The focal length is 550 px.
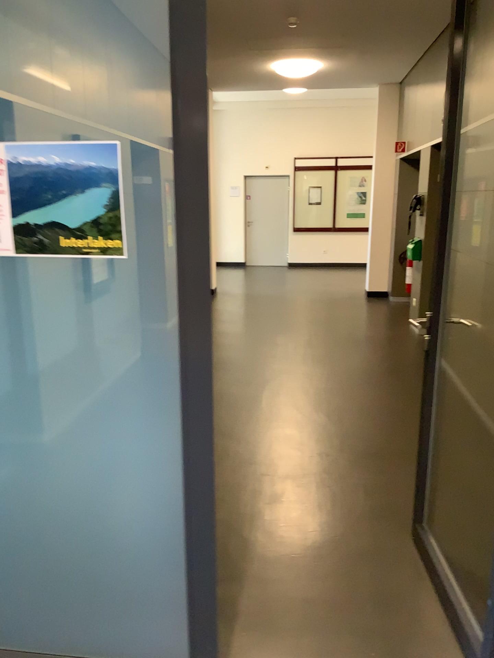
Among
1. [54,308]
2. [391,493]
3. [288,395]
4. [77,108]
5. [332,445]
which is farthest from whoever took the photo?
[288,395]

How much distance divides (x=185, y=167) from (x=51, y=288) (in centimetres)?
51

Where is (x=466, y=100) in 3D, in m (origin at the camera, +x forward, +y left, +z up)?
(2.07, -0.83, 0.84)

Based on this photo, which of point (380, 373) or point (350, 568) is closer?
point (350, 568)

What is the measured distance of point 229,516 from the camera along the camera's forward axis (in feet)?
9.01

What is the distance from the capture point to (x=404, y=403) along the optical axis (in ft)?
13.9

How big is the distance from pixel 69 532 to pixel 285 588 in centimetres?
99

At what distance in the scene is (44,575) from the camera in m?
1.75

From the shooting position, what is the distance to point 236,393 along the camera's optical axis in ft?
14.4

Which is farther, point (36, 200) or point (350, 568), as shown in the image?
point (350, 568)

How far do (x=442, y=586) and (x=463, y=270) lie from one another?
1.28m

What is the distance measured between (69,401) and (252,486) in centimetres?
169

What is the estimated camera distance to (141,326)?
4.95ft

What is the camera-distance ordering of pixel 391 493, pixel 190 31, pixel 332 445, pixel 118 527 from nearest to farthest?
pixel 190 31 → pixel 118 527 → pixel 391 493 → pixel 332 445

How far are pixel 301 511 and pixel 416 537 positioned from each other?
0.57 meters

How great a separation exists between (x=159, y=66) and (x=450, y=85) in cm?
132

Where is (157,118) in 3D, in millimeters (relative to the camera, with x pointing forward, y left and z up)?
(1365, 221, 507)

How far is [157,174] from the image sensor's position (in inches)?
55.0

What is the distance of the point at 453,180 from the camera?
2.13 m

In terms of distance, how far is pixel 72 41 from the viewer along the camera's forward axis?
136 cm

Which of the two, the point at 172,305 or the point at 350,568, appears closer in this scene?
the point at 172,305

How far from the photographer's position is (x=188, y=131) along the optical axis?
52.8 inches

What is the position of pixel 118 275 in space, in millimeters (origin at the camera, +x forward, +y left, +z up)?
(1479, 344, 126)
